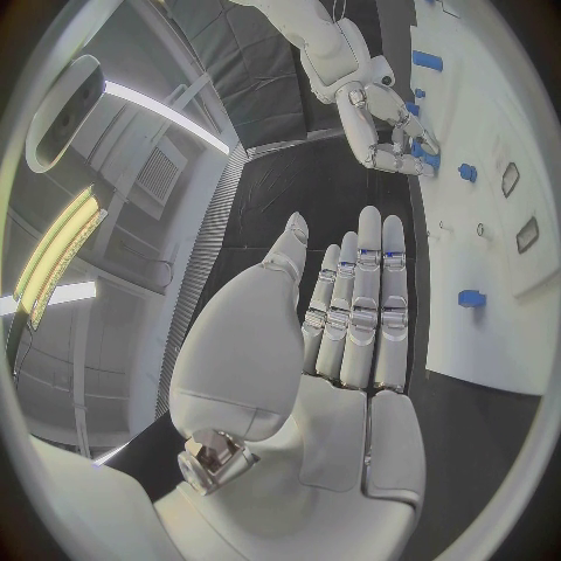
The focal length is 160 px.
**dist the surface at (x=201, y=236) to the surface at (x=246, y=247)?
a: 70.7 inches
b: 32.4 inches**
b

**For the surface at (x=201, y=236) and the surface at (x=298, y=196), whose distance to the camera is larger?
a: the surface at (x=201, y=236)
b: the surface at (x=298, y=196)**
a

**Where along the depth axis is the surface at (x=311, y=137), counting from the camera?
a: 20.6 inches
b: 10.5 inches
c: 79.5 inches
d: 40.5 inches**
d

